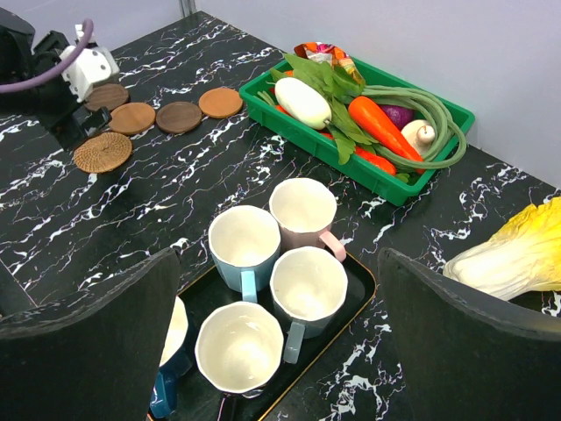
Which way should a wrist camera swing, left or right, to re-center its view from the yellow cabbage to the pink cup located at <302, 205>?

left

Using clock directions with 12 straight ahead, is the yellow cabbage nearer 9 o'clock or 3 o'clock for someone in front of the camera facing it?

9 o'clock

